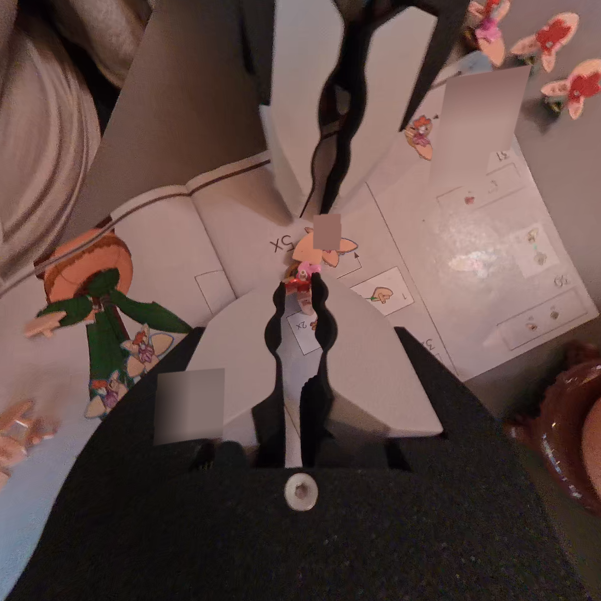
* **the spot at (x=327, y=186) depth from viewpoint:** 15.0 centimetres
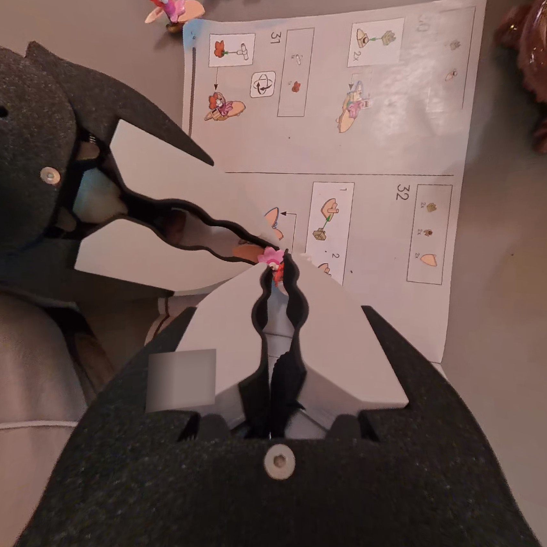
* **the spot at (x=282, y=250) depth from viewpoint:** 15.2 centimetres
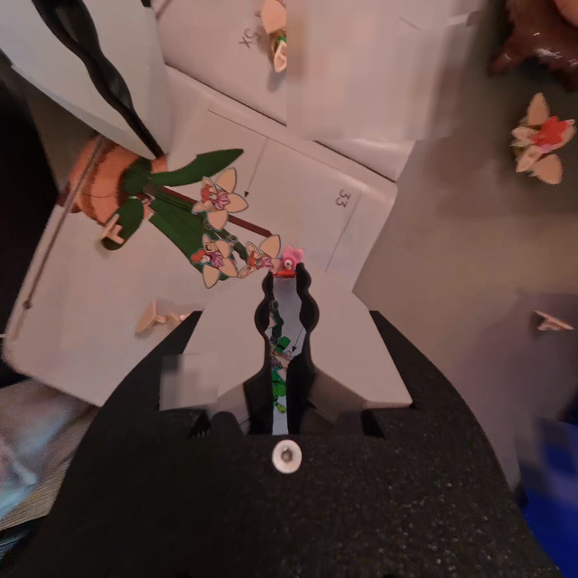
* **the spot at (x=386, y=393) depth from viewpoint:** 6.6 centimetres
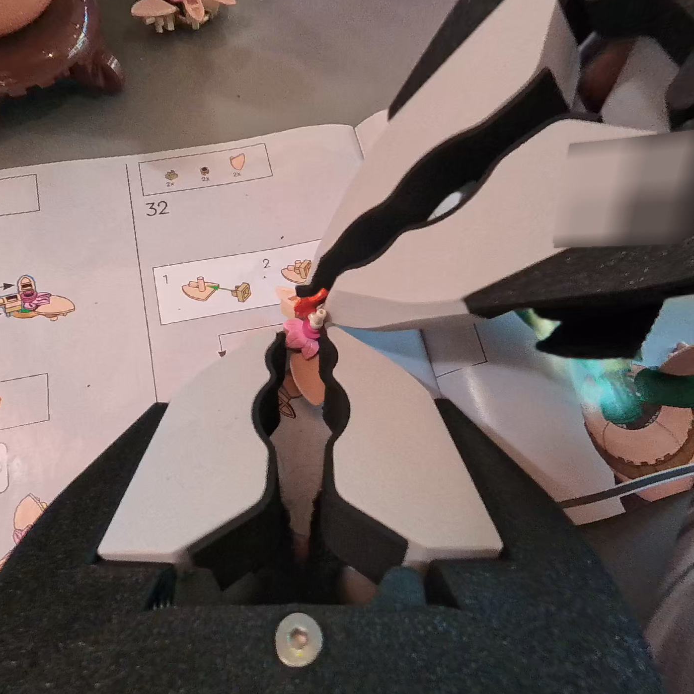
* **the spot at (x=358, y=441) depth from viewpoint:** 8.4 centimetres
